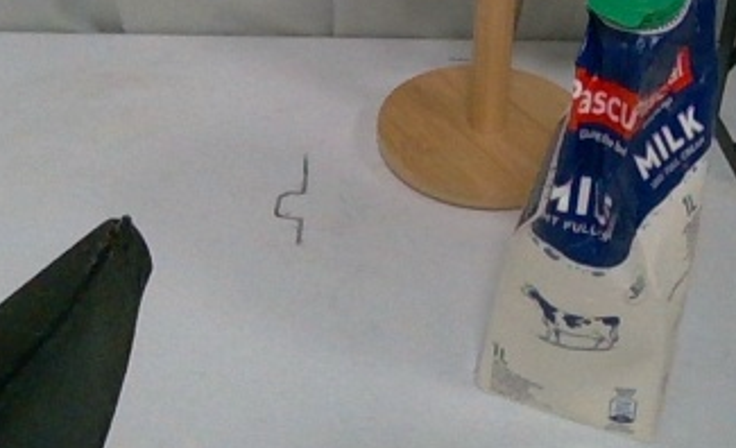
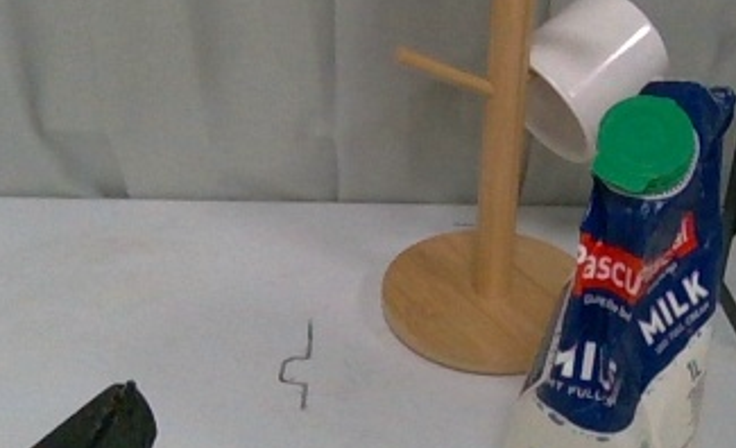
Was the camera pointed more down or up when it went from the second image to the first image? down
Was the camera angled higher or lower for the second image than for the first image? higher
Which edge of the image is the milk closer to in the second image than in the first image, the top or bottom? bottom
